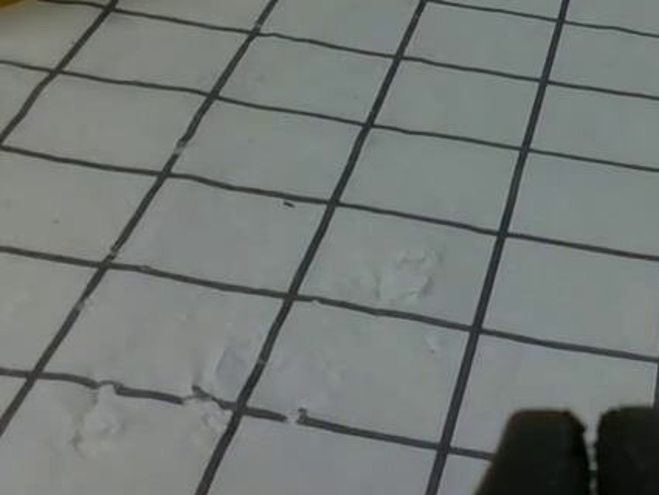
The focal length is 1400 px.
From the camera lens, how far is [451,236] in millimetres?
383

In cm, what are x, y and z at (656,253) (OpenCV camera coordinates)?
(8.8, 0.2, 37.5)

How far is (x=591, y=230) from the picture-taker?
0.383 meters

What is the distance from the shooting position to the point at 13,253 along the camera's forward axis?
0.380 m

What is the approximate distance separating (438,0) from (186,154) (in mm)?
119

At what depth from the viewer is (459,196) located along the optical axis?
39.7cm

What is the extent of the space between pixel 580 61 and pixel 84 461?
0.213m

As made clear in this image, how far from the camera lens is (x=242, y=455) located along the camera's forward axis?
0.326 metres

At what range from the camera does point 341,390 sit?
339 mm

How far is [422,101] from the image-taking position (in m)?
0.434

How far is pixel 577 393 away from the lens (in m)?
0.337

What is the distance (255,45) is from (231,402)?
6.21 inches

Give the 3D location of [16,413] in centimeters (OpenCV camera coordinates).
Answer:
(-6.9, 3.7, 33.7)

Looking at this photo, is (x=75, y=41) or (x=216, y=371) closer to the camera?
(x=216, y=371)

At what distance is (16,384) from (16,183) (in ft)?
0.255

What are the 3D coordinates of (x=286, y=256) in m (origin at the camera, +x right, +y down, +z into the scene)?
(-0.011, 0.002, 0.377)

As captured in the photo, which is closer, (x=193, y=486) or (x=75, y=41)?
(x=193, y=486)

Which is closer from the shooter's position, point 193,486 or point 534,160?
point 193,486

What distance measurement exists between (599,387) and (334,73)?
0.154m

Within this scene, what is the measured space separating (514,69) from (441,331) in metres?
0.126

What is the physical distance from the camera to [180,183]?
1.320 ft
